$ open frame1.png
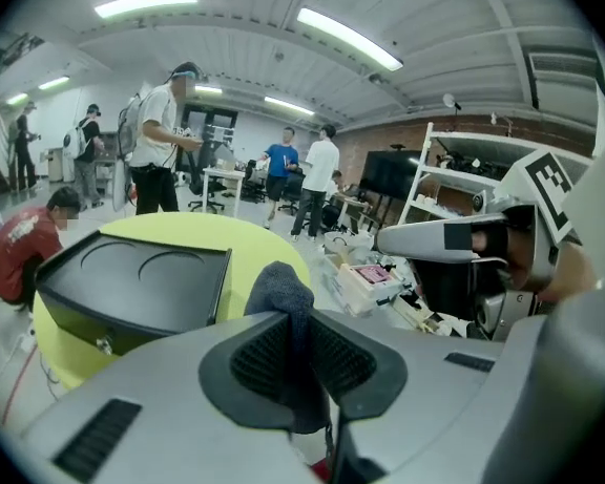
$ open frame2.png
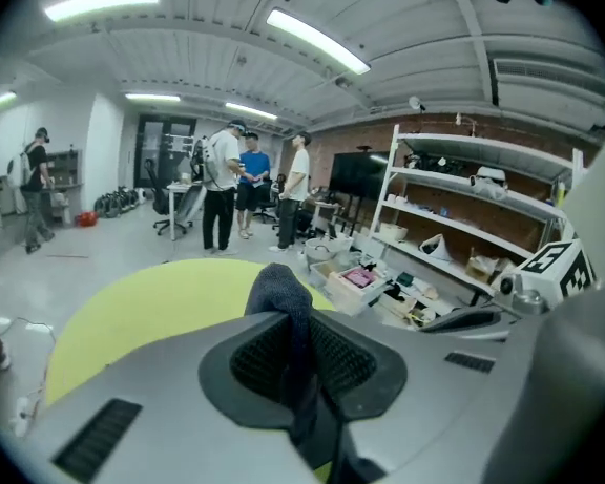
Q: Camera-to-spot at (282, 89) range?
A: Depth: 2.60 m.
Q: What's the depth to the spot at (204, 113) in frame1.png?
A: That's 3.89 m.
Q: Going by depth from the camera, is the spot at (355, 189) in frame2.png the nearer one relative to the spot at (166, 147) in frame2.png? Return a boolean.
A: True
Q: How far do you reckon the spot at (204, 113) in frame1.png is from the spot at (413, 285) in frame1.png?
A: approx 6.99 m
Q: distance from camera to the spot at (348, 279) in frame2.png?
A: Around 1.43 m.
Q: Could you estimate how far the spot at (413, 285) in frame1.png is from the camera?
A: 1.63 m from the camera.
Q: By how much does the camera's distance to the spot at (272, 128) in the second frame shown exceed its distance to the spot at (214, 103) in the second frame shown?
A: by 1.76 m
